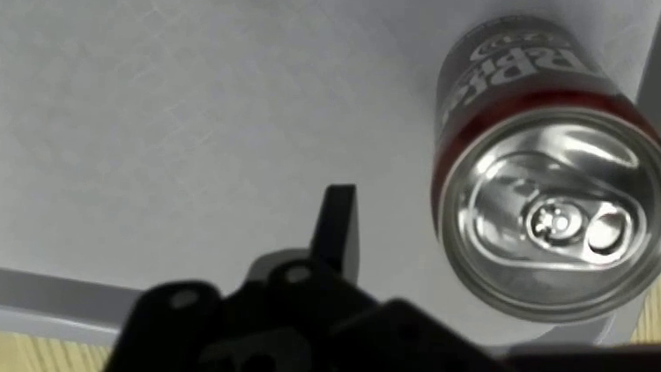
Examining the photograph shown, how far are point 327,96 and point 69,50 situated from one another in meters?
0.099

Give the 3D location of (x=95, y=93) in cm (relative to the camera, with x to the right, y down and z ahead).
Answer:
(-9.0, -3.6, 26.0)

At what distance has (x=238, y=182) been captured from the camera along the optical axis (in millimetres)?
266

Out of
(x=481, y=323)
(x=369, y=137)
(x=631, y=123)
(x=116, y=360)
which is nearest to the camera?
(x=116, y=360)

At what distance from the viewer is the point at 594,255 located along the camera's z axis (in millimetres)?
140

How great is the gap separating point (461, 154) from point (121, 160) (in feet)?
0.569

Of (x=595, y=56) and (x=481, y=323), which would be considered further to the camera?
(x=481, y=323)

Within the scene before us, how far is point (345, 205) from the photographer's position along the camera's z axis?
5.69 inches

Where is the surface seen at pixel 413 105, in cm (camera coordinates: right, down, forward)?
(3.2, -3.1, 24.0)

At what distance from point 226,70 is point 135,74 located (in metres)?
0.035

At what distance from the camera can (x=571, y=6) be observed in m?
0.216

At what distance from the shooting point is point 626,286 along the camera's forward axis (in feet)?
0.471

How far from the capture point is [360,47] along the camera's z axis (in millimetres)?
234

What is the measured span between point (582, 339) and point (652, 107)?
0.334ft

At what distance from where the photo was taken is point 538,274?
14.5cm

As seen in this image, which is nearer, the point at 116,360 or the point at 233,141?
the point at 116,360

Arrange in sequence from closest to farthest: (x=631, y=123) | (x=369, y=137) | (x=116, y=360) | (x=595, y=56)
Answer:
(x=116, y=360), (x=631, y=123), (x=595, y=56), (x=369, y=137)

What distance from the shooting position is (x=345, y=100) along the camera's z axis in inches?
9.61

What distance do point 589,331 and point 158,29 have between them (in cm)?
20.7

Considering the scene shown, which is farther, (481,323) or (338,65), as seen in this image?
(481,323)

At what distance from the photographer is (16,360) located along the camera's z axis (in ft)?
1.074

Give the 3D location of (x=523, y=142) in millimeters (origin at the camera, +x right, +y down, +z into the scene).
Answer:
(42, -9, 135)

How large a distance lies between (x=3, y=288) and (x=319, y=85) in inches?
6.54
